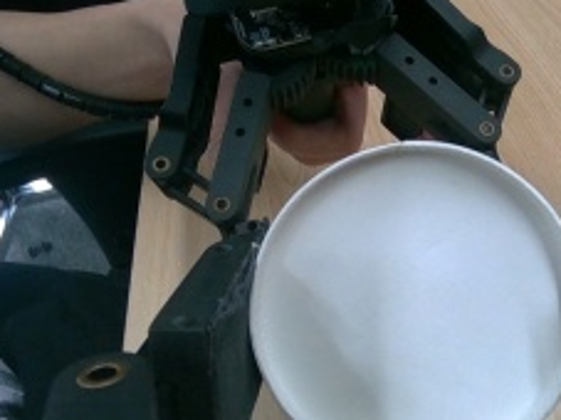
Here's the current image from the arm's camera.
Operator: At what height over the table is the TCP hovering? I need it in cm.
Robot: 13.7 cm
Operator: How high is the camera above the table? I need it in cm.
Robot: 22.9 cm
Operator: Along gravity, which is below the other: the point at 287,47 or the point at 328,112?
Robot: the point at 328,112
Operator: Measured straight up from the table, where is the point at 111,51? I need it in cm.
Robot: 7.3 cm
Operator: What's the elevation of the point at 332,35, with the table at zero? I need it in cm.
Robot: 13.9 cm
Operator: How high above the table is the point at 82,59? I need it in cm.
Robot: 7.0 cm
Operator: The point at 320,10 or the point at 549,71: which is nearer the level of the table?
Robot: the point at 549,71
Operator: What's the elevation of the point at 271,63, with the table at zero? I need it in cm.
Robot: 13.5 cm
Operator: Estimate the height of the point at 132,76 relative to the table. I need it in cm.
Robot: 5.8 cm
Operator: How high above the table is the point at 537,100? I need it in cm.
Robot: 0.0 cm
